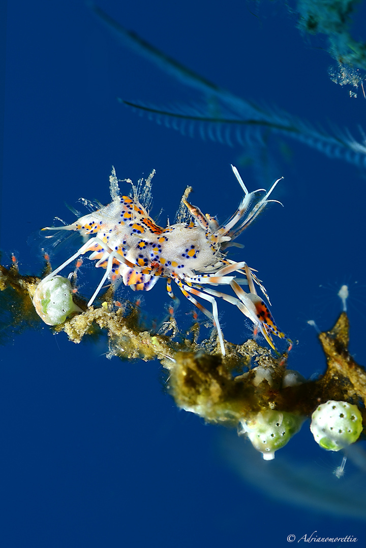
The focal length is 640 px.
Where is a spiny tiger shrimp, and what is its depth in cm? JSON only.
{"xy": [175, 252], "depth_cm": 5.1}
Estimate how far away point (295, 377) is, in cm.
4.8
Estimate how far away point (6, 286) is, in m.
0.056
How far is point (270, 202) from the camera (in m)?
0.052
